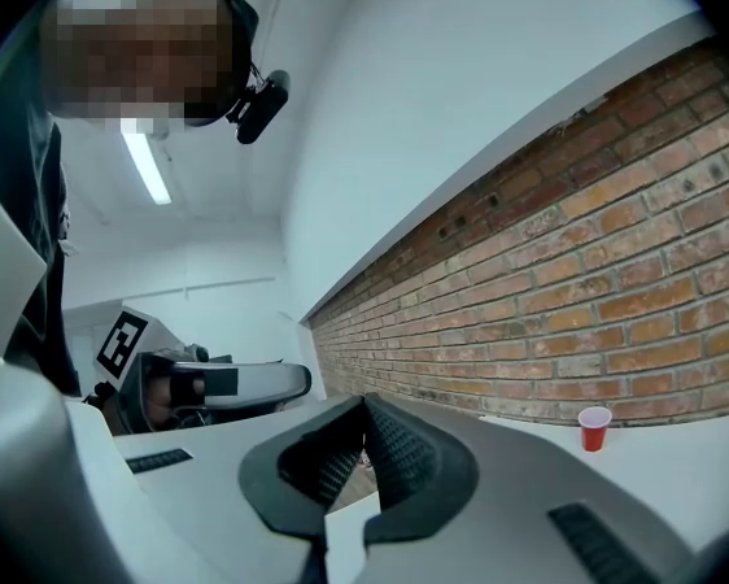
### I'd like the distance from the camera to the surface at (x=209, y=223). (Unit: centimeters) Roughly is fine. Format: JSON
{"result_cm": 257}

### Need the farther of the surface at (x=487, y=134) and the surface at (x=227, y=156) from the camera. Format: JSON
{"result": "surface at (x=227, y=156)"}

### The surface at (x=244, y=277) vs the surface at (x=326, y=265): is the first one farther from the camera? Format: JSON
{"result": true}

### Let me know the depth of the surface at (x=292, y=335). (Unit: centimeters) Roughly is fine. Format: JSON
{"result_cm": 267}

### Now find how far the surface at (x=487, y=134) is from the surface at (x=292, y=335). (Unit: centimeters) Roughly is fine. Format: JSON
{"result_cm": 284}

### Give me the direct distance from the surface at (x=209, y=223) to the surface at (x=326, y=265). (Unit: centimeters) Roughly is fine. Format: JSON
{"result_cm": 268}

